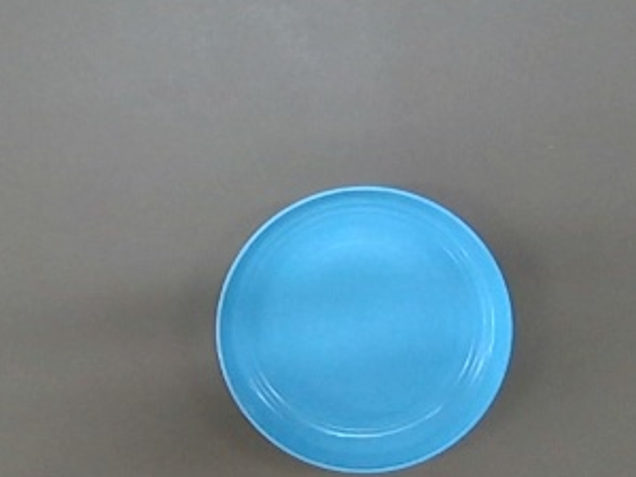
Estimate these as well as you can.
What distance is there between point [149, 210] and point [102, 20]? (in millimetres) 133 mm
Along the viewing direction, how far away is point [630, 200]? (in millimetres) 573 mm
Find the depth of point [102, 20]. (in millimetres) 545 mm
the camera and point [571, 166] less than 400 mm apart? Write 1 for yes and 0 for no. 0
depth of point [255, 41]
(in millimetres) 551 mm
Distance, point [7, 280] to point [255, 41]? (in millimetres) 241 mm
